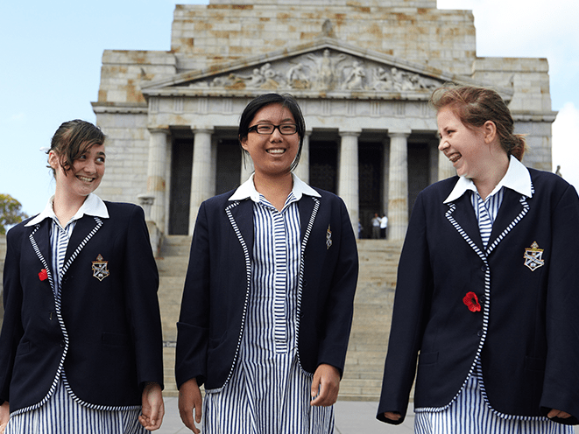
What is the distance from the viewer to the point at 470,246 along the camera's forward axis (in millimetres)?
3688

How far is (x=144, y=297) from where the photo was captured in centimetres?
405

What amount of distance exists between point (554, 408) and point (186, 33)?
135 feet

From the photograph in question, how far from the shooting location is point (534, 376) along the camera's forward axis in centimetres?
347

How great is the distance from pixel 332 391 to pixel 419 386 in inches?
17.6

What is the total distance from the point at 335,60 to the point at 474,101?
112 ft

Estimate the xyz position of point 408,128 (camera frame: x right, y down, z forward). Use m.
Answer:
(5.93, -4.43, 36.95)

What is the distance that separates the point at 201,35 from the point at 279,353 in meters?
40.2

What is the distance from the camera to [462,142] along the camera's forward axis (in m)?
3.81

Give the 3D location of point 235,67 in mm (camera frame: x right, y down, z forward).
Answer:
(-2682, -7373, 36491)

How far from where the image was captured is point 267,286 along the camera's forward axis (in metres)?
3.94

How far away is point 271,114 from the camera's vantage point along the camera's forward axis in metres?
4.19

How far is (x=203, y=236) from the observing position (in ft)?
13.9

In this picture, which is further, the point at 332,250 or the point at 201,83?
the point at 201,83

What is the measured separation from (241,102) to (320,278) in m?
33.4

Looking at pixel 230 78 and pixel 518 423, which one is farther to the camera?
pixel 230 78

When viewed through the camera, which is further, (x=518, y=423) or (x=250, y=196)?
(x=250, y=196)

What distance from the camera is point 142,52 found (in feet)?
136

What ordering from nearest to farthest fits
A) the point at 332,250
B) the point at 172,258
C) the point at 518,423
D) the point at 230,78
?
the point at 518,423, the point at 332,250, the point at 172,258, the point at 230,78

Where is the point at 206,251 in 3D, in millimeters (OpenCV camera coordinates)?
(-472, 196, 4192)

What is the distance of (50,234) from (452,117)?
2.28 meters

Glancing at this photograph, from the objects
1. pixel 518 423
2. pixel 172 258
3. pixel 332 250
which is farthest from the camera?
pixel 172 258

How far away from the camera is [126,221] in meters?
4.20
